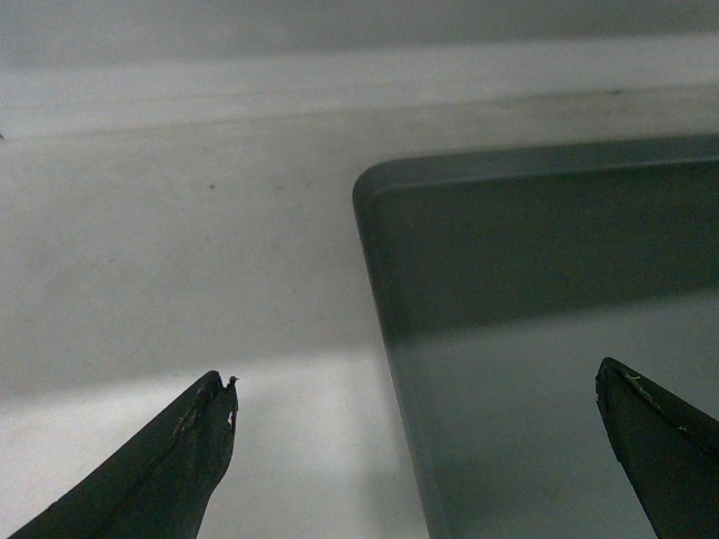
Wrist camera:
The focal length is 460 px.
Query: Please give distance of the surface at (52, 395) from the surface at (318, 340). [m] Round it.
Result: 0.12 metres
Query: Looking at this photo, what's the depth of the surface at (318, 340) (m)? Round it.
Result: 0.22 metres
Query: how far away is the surface at (21, 336) from the camera in this shot
[m] Round it.
Result: 0.22 metres
Query: Is the surface at (469, 375) more remote from the camera than the surface at (215, 190)? Return a boolean.
Result: false
